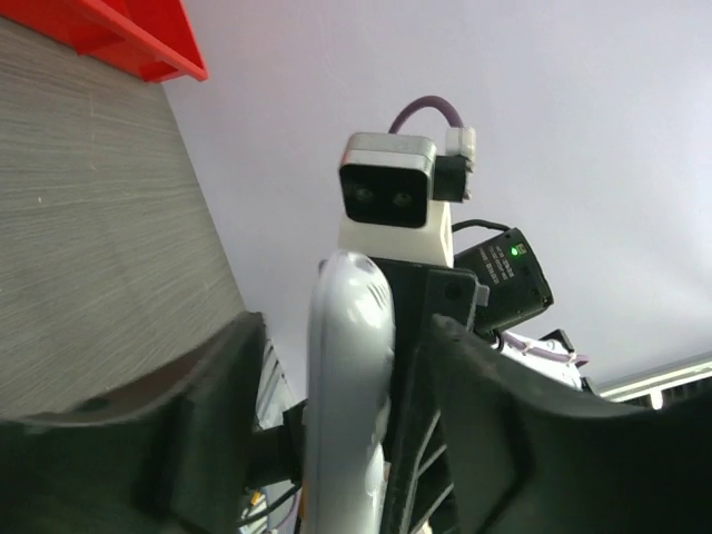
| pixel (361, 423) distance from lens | 11.0 cm |
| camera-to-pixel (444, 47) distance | 70.0 cm |
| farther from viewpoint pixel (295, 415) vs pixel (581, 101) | pixel (581, 101) |
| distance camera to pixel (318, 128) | 71.9 cm |
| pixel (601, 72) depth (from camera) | 70.9 cm |
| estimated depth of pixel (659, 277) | 77.7 cm |
